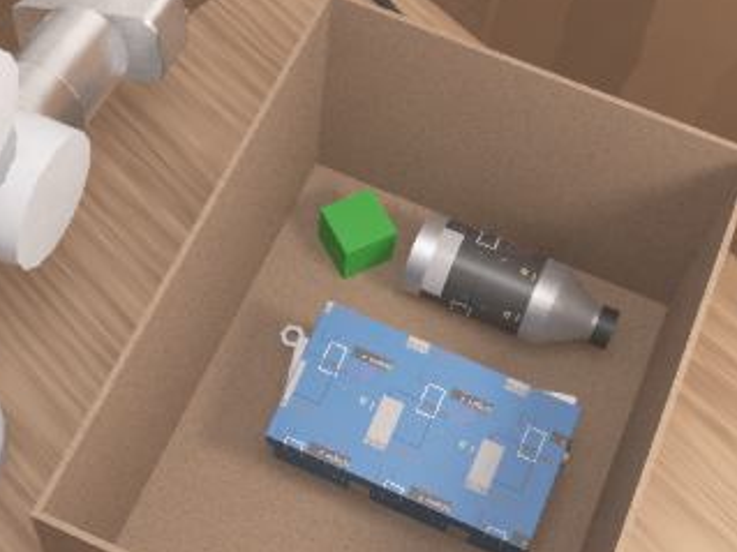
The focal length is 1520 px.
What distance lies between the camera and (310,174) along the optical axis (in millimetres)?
1190

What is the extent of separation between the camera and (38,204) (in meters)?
0.904

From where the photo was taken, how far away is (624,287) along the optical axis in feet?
3.817

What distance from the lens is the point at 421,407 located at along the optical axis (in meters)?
1.033

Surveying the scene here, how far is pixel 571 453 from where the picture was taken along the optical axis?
1.101 metres

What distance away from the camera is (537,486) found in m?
1.017

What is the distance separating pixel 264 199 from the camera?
1060 millimetres

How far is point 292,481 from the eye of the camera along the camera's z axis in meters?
1.074

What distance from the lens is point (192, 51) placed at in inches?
48.73

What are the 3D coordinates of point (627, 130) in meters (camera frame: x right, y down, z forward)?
(0.169, -0.096, 0.998)
